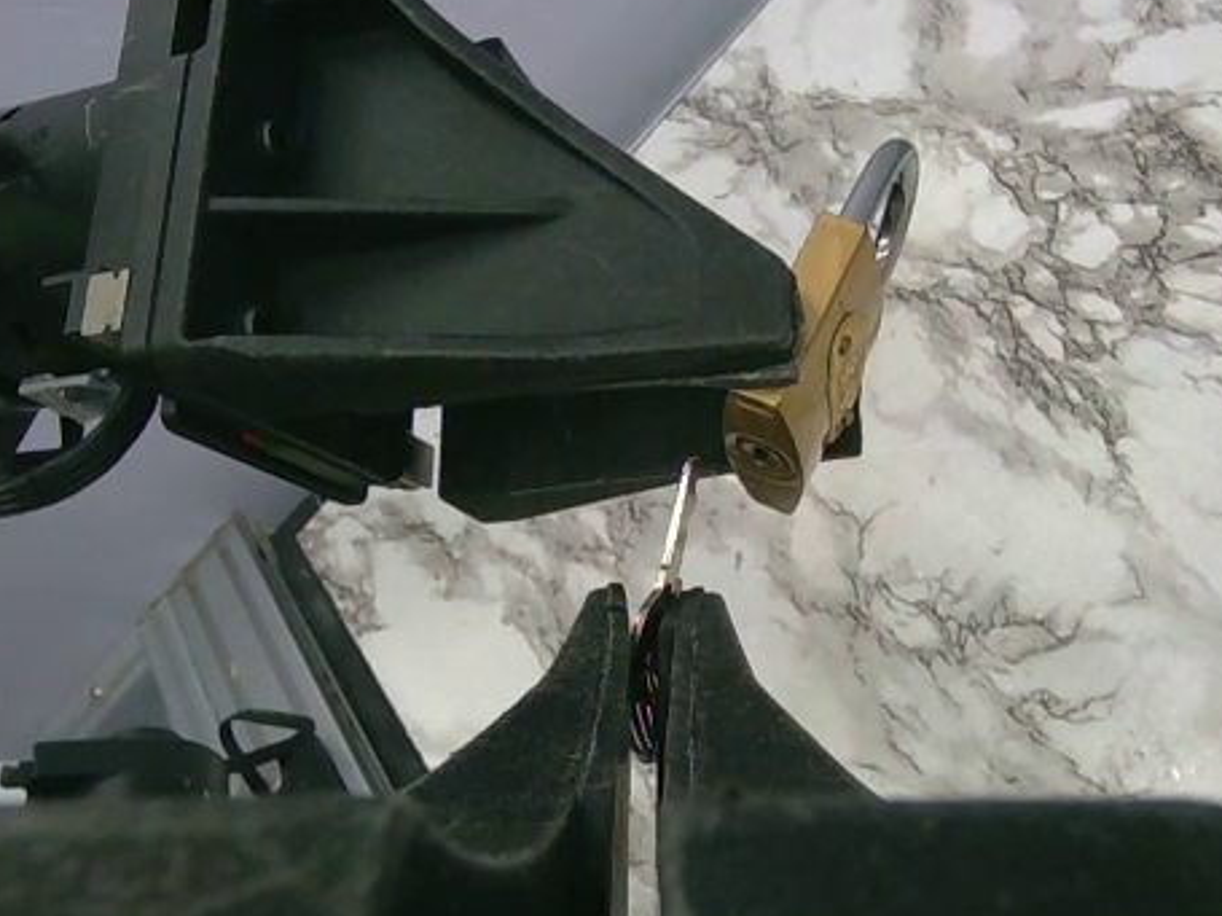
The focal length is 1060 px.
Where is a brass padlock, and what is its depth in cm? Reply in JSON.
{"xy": [777, 431], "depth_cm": 14.4}
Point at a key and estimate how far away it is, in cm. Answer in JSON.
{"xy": [640, 675], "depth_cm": 11.3}
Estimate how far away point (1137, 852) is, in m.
0.032
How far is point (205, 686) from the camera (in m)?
0.597
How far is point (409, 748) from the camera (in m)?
0.495
